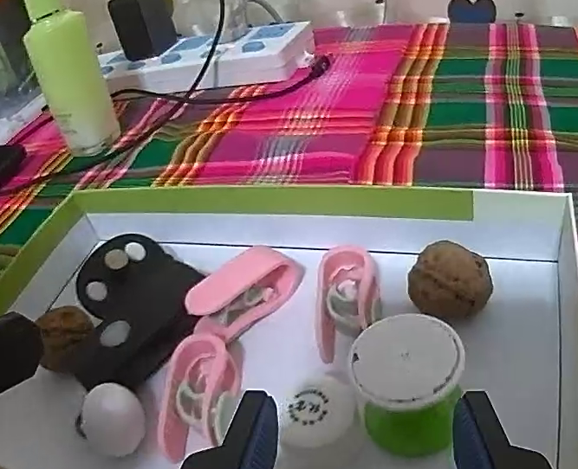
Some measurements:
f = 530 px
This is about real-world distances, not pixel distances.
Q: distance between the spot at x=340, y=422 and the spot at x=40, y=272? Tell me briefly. The distance is about 17.6 cm.
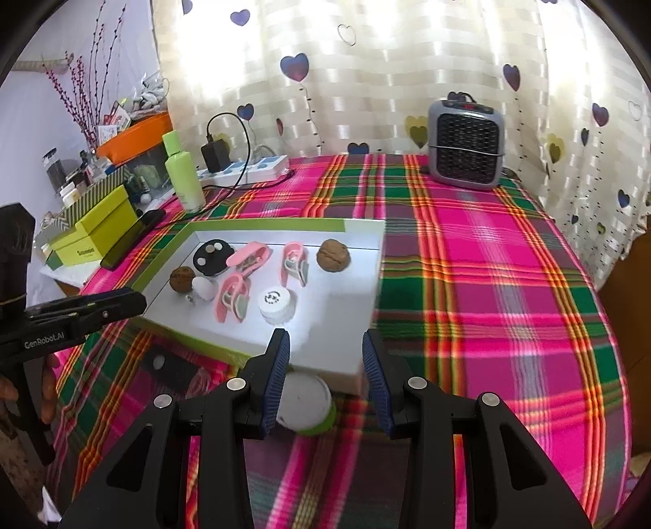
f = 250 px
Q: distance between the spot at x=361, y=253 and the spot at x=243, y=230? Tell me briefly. The distance is about 13.6 cm.
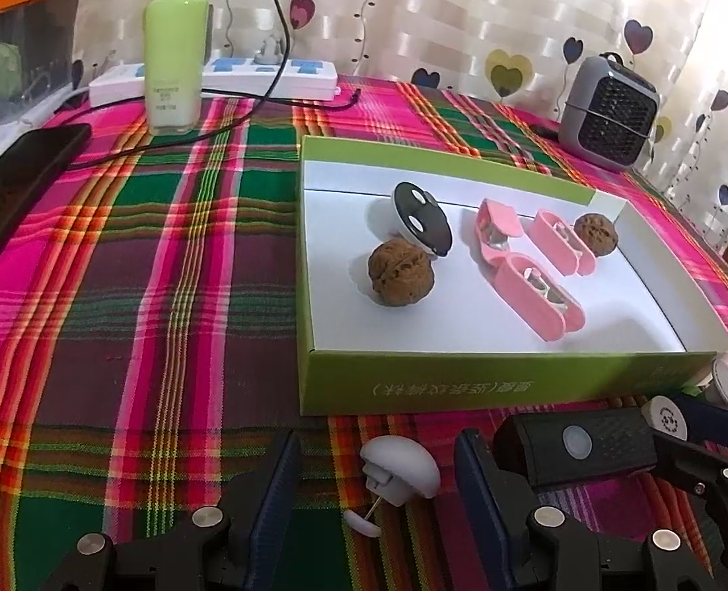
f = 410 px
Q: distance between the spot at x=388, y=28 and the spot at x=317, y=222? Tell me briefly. The distance is about 39.3 cm.
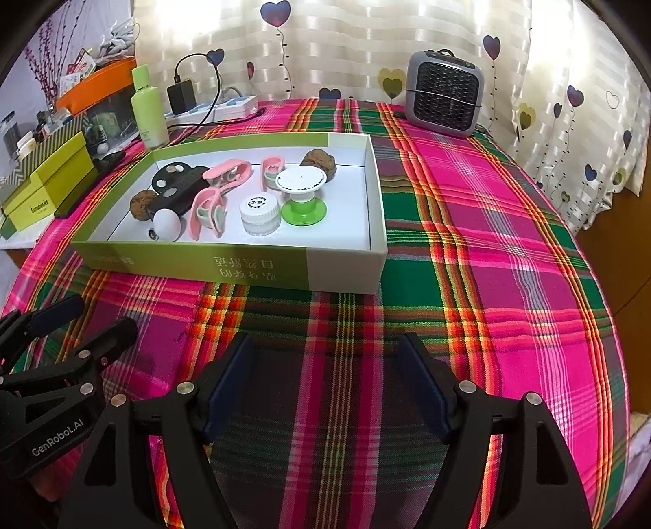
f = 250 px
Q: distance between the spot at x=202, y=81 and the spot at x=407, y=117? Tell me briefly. The distance is about 48.2 cm.
